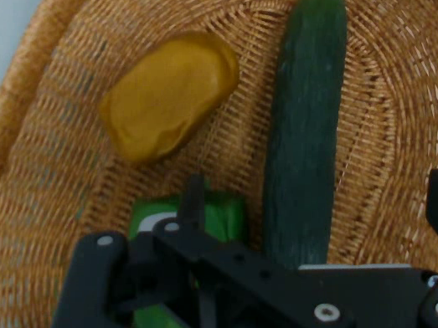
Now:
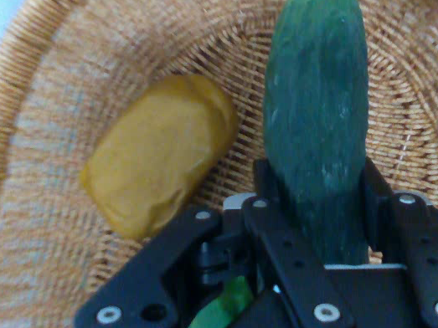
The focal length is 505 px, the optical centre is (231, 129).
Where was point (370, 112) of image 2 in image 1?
[345, 82]
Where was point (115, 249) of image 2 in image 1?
[112, 185]
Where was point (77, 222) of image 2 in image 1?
[82, 156]
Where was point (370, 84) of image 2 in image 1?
[346, 59]
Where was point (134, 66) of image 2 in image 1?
[153, 27]
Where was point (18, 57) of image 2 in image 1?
out of view
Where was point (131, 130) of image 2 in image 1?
[152, 66]
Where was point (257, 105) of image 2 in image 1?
[252, 69]
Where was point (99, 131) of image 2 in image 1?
[113, 78]
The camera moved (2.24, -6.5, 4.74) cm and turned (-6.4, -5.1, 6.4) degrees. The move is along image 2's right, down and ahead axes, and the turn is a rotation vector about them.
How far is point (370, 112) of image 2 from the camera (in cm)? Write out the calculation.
In image 1: (345, 82)
Lens distortion: small
Corrected for the turn = (345, 82) rotated by (6.4, 5.1, -6.4) degrees = (386, 7)
Parallax in y = 7 - 112 = -105 px
Pixels from centre = 7 - 129 = -122 px
Depth = (focal length × move down - pixels from centre × move ahead) / parallax = (505 × (-6.5) - (-122) × 4.74) / (-105) = (-3282.5 - (-578.28)) / (-105) = -2704.22 / (-105) = 25.8 cm
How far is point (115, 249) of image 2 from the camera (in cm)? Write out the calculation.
In image 1: (112, 185)
Lens distortion: small
Corrected for the turn = (112, 185) rotated by (6.4, 5.1, -6.4) degrees = (163, 138)
Parallax in y = 138 - 249 = -111 px
Pixels from centre = 138 - 129 = 9 px
Depth = (focal length × move down - pixels from centre × move ahead) / parallax = (505 × (-6.5) - 9 × 4.74) / (-111) = (-3282.5 - 42.66) / (-111) = -3325.16 / (-111) = 30.0 cm
